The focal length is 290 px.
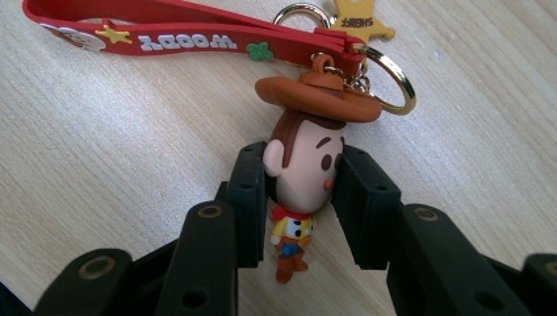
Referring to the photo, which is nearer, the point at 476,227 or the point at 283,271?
the point at 283,271

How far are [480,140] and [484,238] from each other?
4.0 cm

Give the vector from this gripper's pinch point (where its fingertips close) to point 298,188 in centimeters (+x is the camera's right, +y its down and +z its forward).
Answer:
(-0.3, 0.2, -3.3)

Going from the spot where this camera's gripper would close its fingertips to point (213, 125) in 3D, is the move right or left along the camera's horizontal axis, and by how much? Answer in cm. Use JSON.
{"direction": "left", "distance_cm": 3.3}

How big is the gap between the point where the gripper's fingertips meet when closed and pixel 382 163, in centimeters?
3.3

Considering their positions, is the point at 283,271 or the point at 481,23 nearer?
the point at 283,271

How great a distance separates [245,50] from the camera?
0.332ft

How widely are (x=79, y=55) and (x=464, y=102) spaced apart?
149mm

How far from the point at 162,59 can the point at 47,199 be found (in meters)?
0.068

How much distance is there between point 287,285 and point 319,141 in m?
0.065

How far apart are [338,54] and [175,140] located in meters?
0.066

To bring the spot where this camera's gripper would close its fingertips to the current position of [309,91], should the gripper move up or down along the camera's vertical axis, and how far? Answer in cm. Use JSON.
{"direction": "up", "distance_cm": 2.3}

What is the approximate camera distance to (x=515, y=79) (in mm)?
114

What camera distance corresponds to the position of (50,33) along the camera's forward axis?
10.4 centimetres

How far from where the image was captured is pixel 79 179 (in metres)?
0.107

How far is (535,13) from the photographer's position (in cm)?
11.4

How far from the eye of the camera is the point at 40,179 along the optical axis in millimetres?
106

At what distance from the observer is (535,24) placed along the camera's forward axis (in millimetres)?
114

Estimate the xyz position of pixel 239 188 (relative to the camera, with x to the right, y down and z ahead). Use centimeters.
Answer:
(-0.9, 0.8, 7.0)

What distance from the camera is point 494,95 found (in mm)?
114

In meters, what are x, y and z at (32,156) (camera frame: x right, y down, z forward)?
(-0.092, -0.001, 0.106)

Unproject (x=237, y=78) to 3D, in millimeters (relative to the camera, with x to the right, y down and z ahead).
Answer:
(-16, -30, 109)

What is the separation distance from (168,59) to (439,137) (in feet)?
0.359

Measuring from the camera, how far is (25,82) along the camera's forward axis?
10.4cm
